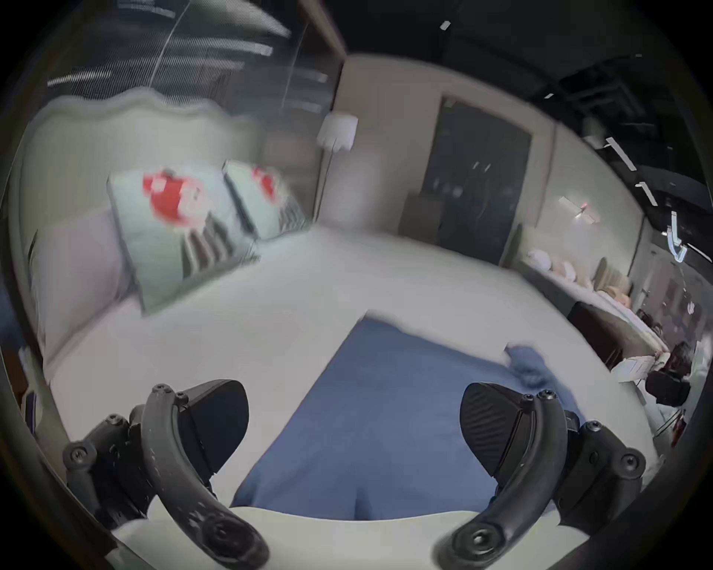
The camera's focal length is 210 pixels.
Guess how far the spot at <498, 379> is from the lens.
0.354m
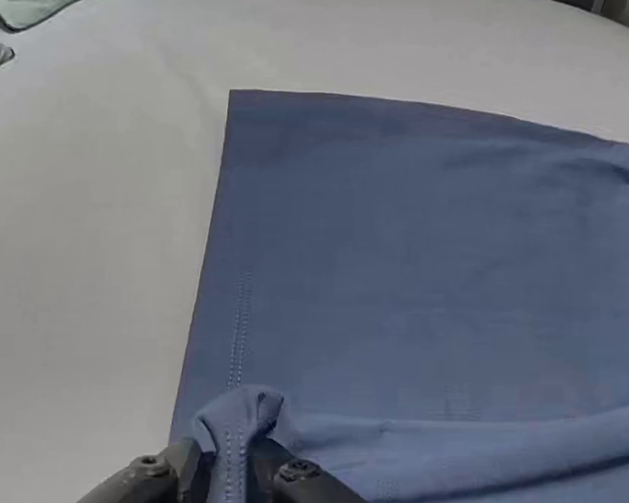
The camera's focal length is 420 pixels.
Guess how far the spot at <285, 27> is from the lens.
0.405m
